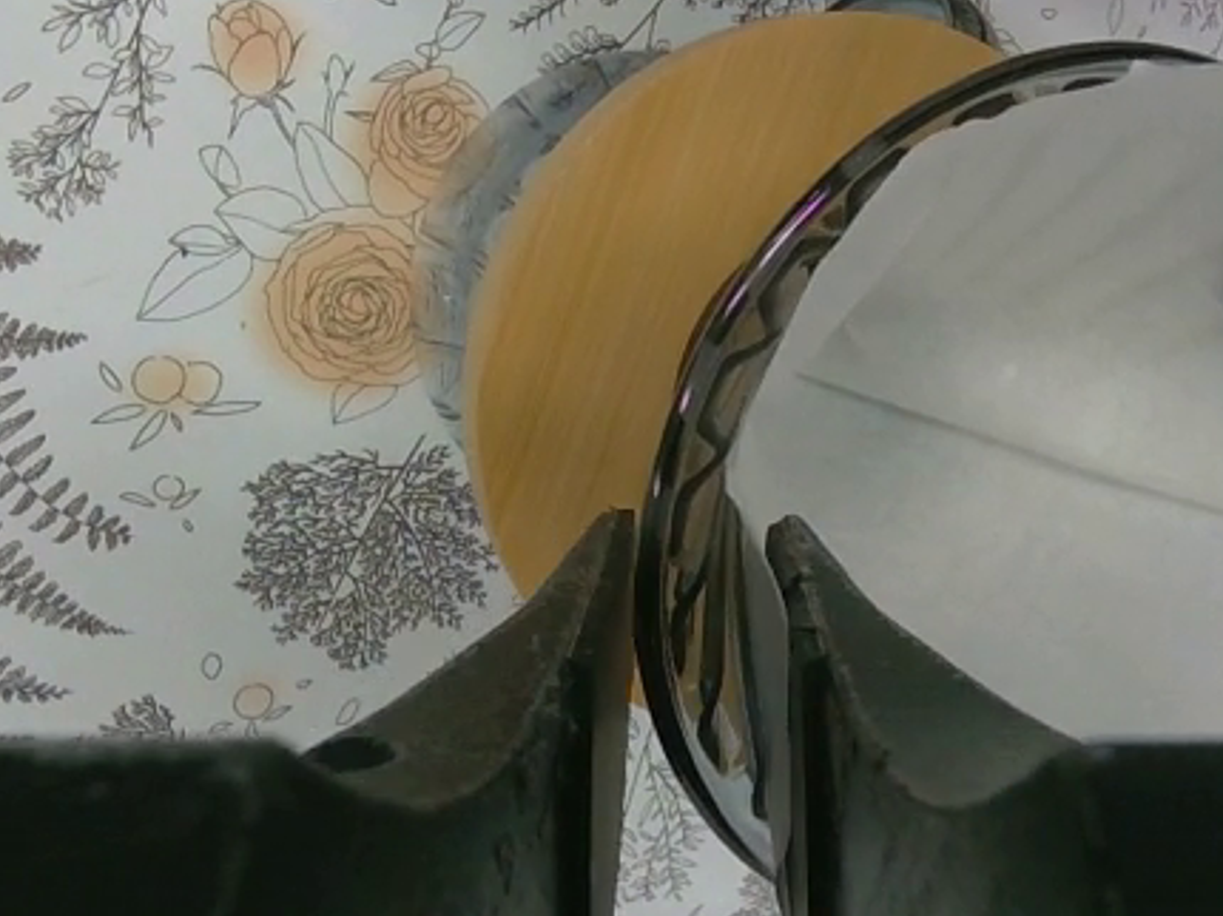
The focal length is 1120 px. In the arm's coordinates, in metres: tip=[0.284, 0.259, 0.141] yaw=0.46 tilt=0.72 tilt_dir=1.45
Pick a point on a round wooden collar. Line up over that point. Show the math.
Round wooden collar: pixel (669, 186)
Where the gripper would land: (618, 477)
Gap right in the picture ≈ 0.011 m
Gap up in the picture ≈ 0.044 m
Picture right, in the arm's axes = (cos(yaw), sin(yaw)) = (cos(0.46), sin(0.46)) = (0.896, 0.444)
Picture up, in the arm's axes = (-sin(yaw), cos(yaw)) = (-0.444, 0.896)
Move = gap right × picture right + gap up × picture up = 0.011 × (0.896, 0.444) + 0.044 × (-0.444, 0.896) = (-0.010, 0.044) m
New position = tip + move = (0.284, 0.259) + (-0.010, 0.044) = (0.274, 0.303) m
Length of the move = √((-0.010)² + 0.044²) = 0.045 m
Lined up to begin with (within 0.02 m)? 0.045 ≥ 0.02, so no
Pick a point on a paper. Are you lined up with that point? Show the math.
Paper: pixel (1161, 522)
Where the gripper would land: (618, 477)
Gap right in the picture ≈ 0.059 m
Gap up in the picture ≈ 0.001 m
Picture right, in the arm's axes = (cos(yaw), sin(yaw)) = (cos(0.46), sin(0.46)) = (0.896, 0.444)
Picture up, in the arm's axes = (-sin(yaw), cos(yaw)) = (-0.444, 0.896)
Move = gap right × picture right + gap up × picture up = 0.059 × (0.896, 0.444) + 0.001 × (-0.444, 0.896) = (0.052, 0.027) m
New position = tip + move = (0.284, 0.259) + (0.052, 0.027) = (0.336, 0.286) m
Length of the move = √(0.052² + 0.027²) = 0.059 m
Lined up (within 0.02 m)? 0.059 ≥ 0.02, so no
